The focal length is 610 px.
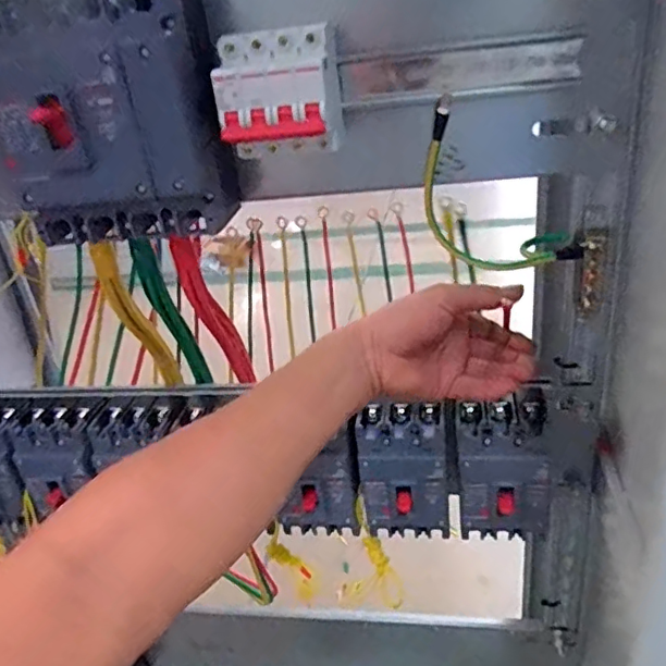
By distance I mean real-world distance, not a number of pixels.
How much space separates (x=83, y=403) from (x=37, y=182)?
0.837 feet

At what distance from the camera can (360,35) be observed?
1.447 feet

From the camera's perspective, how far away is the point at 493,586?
1.473 metres

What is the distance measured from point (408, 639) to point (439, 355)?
3.263ft

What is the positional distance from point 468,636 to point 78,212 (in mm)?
1153

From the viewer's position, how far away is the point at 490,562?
1483 millimetres

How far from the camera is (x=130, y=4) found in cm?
38.2

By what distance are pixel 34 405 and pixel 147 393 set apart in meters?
0.113

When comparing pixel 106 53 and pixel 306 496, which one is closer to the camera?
pixel 106 53

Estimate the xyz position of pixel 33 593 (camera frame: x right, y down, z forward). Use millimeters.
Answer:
(-149, 129, 304)

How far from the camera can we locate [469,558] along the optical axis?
1.486m

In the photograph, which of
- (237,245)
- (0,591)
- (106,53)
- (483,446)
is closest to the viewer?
(0,591)

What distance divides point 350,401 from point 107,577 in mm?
200

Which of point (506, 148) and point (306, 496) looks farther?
point (306, 496)

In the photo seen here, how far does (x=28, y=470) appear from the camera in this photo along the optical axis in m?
0.576

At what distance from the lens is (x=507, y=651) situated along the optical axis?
1200 millimetres

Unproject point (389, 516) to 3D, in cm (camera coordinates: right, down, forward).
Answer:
(5.0, 16.4, 54.8)

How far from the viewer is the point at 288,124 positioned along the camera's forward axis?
0.387 m

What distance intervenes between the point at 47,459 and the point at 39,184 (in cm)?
27.4

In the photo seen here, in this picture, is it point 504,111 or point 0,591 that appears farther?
point 504,111

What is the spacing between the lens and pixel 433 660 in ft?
4.097

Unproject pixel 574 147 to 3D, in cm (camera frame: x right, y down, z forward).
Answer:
(17.3, -13.4, 44.2)

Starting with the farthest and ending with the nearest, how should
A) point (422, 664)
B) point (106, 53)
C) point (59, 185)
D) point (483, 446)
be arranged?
point (422, 664) > point (483, 446) > point (59, 185) > point (106, 53)
